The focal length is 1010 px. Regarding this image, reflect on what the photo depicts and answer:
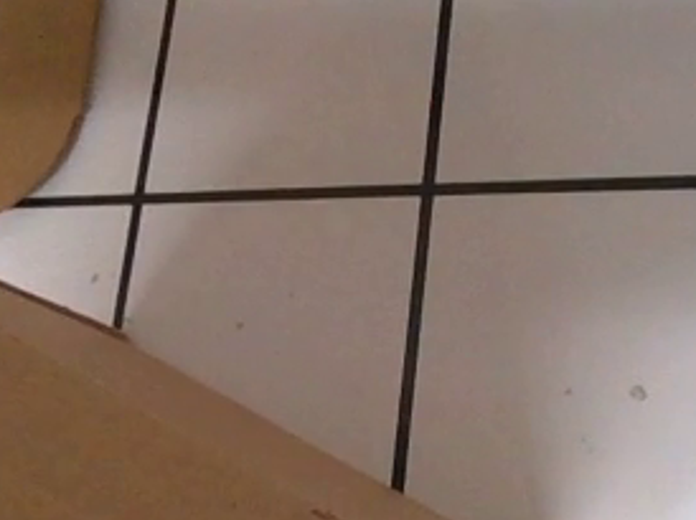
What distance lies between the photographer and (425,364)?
28.6 centimetres

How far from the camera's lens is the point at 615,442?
263mm

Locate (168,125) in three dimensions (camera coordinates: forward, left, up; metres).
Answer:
(0.344, 0.061, 0.045)

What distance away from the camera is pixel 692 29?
0.29 meters

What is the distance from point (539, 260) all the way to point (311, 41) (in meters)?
0.11

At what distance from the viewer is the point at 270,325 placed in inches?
12.05

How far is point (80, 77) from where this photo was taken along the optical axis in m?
0.36

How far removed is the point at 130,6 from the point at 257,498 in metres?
0.29

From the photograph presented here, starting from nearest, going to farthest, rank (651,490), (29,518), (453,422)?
(29,518) → (651,490) → (453,422)

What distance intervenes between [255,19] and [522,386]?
0.514 feet

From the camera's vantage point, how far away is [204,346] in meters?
0.31

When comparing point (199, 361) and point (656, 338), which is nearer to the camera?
point (656, 338)

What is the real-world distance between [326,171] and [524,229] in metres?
0.07

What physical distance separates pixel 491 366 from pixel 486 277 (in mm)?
26

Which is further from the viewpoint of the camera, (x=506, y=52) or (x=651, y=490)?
(x=506, y=52)

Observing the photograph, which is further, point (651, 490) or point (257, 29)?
point (257, 29)

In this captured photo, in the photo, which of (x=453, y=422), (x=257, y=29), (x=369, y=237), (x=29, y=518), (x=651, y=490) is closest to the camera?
(x=29, y=518)

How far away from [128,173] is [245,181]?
0.04 metres

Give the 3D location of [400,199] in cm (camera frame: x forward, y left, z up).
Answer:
(30.6, -1.5, 1.8)

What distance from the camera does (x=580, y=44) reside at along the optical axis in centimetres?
30.4

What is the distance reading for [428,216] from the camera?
0.30 meters

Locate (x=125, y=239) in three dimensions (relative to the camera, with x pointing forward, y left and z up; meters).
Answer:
(0.334, 0.074, 0.006)

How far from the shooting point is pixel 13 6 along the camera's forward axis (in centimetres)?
38.3
